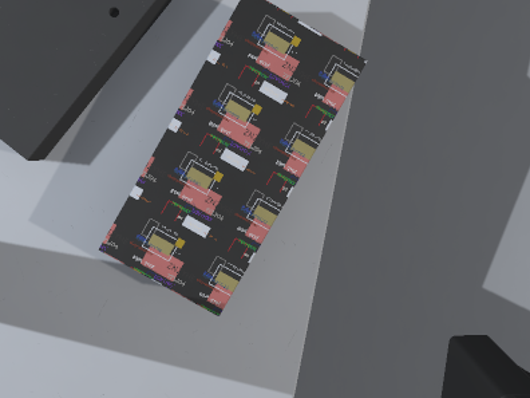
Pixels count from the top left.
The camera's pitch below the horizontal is 81°.
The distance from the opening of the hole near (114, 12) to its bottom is 0.010 metres.
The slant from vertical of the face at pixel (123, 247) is 90°.
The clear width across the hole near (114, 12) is 0.007 metres.
